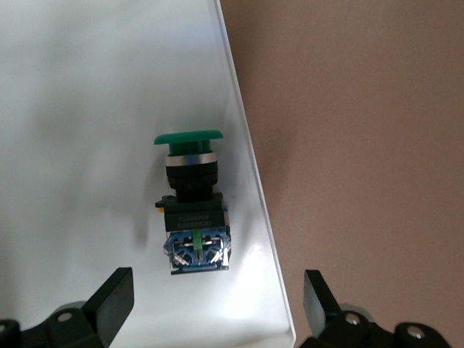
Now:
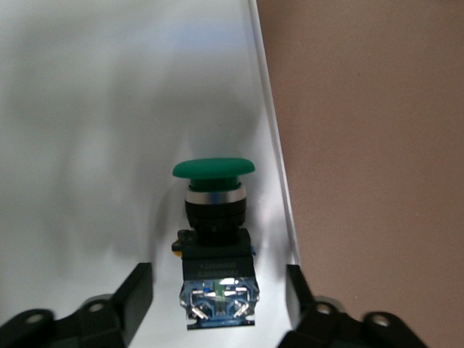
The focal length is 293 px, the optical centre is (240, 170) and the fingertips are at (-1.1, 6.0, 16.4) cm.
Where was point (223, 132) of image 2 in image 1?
[198, 110]
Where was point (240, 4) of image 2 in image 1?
[208, 3]
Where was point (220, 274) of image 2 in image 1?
[196, 225]
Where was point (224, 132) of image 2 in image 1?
[200, 110]
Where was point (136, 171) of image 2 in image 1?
[125, 147]
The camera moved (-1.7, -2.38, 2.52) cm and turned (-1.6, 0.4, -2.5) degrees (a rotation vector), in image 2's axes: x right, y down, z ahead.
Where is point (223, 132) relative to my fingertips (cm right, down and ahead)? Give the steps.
Same point in image 1: (198, 110)
Lens distortion: small
Without the rotation = (198, 110) rotated by (1.6, -0.4, 2.5) degrees = (198, 100)
Disparity in y = 100 − 132 = -32 px
Pixels from centre = 100 − 170 = -70 px
Depth = (focal length × move down − pixels from centre × move ahead) / disparity = (293 × (-2.38) − (-70) × 2.52) / (-32) = (-697.34 − (-176.4)) / (-32) = -520.94 / (-32) = 16.3 cm
Right of the camera = (x − centre x) × depth / focal length = (223 − 240) × 16.3 / 293 = -0.9 cm
Down from the camera = (y − centre y) × depth / focal length = (132 − 170) × 16.3 / 293 = -2.1 cm
Offset = (right, down, depth) − fingertips = (-0.9, -2.1, 16.3) − (-1.1, 6.0, 16.4) = (0.2, -8.1, -0.1) cm
Would closing now pinch that exact spot? no
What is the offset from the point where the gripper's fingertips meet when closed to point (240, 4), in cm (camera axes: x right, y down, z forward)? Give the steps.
Same point in image 1: (208, 3)
Lens distortion: small
Without the rotation = (208, 3) rotated by (1.6, -0.4, 2.5) degrees = (213, -9)
Disparity in x = 213 − 240 = -27 px
Pixels from centre = 213 − 240 = -27 px
Depth = (focal length × move right − pixels from centre × move ahead) / disparity = (293 × (-1.7) − (-27) × 2.52) / (-27) = (-498.1 − (-68.04)) / (-27) = -430.06 / (-27) = 15.9 cm
Right of the camera = (x − centre x) × depth / focal length = (240 − 240) × 15.9 / 293 = 0.0 cm
Down from the camera = (y − centre y) × depth / focal length = (4 − 170) × 15.9 / 293 = -9.0 cm
Offset = (right, down, depth) − fingertips = (0.0, -9.0, 15.9) − (-1.1, 6.0, 16.4) = (1.1, -15.0, -0.5) cm
Would closing now pinch that exact spot? no
